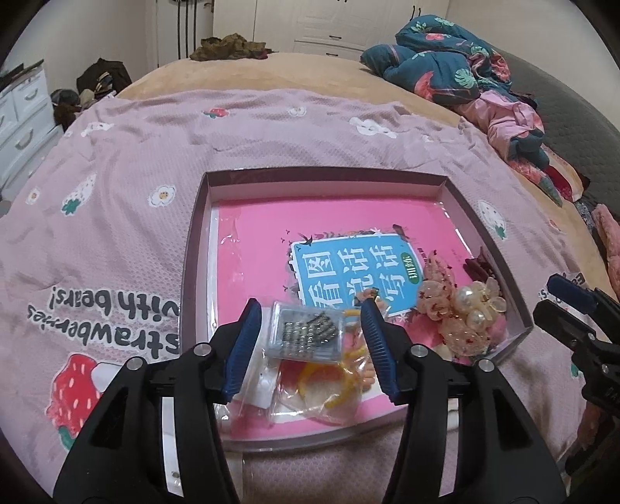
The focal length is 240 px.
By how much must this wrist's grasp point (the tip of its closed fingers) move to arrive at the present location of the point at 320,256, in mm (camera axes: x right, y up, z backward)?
(10, 26, -80)

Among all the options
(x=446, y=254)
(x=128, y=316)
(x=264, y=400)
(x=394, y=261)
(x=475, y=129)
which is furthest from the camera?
(x=475, y=129)

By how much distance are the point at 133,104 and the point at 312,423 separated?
2.152ft

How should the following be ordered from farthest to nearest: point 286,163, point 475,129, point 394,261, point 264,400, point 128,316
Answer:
point 475,129
point 286,163
point 394,261
point 128,316
point 264,400

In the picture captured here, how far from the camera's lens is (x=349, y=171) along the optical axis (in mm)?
246

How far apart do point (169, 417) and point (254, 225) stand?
18.2 cm

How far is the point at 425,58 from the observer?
711 mm

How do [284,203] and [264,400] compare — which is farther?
[284,203]

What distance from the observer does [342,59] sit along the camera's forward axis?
3.717 feet

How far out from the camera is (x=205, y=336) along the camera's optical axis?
152mm

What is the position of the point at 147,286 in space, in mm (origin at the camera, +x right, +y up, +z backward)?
(-133, -32, -161)

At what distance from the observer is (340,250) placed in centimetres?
21.7

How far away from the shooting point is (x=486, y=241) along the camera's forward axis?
0.224 metres

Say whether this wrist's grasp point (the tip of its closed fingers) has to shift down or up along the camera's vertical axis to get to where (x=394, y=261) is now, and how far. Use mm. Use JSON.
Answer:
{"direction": "up", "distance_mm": 21}

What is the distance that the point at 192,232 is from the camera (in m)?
0.168

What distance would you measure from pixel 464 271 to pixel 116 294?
34.6cm

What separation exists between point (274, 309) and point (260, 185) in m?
0.143

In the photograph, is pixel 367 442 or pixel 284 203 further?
pixel 284 203

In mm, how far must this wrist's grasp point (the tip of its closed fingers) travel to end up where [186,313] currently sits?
79

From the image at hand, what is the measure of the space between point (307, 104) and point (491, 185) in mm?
381

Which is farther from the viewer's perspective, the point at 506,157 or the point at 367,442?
the point at 506,157

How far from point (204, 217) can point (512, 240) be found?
0.408 meters

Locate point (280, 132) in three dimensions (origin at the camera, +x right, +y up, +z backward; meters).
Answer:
(-0.043, 0.170, -0.322)

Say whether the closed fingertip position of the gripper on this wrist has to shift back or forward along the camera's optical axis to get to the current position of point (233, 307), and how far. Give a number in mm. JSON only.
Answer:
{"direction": "forward", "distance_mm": 42}

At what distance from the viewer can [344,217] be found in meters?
0.246

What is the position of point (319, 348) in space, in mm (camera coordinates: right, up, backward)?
(6, -57, -126)

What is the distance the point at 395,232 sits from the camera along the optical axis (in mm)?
244
